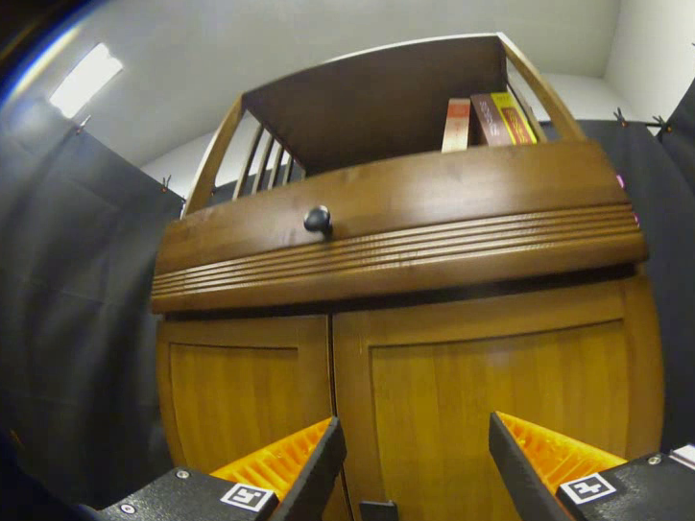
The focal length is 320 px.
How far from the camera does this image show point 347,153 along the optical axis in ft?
2.941

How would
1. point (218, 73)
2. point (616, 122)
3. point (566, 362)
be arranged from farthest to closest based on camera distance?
point (218, 73) → point (616, 122) → point (566, 362)

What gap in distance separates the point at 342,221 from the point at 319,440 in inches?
8.88

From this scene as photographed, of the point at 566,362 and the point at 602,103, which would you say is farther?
the point at 602,103

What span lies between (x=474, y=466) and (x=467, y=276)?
0.630ft

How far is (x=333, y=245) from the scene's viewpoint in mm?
292

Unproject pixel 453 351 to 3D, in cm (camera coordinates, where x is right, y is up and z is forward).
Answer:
(8.6, -8.7, 23.4)

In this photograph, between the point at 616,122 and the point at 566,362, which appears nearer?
the point at 566,362

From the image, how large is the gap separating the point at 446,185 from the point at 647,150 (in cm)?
114.4

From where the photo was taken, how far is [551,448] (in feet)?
0.260

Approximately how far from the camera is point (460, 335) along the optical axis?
0.769 ft

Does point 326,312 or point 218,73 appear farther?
point 218,73

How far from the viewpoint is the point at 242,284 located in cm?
31.5

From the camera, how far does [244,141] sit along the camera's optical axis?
1682mm

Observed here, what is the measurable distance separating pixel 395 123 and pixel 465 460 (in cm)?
82.9

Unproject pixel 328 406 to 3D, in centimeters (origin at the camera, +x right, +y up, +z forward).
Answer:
(-2.3, -15.2, 25.6)

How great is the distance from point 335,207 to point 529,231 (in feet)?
0.613

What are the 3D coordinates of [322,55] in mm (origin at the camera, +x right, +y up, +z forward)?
(-272, 1664, 1736)

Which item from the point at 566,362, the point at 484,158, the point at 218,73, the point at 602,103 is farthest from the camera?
the point at 218,73

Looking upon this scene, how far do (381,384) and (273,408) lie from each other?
0.405 feet

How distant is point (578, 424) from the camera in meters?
0.165

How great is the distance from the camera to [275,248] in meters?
0.316

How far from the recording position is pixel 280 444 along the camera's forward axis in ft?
0.366
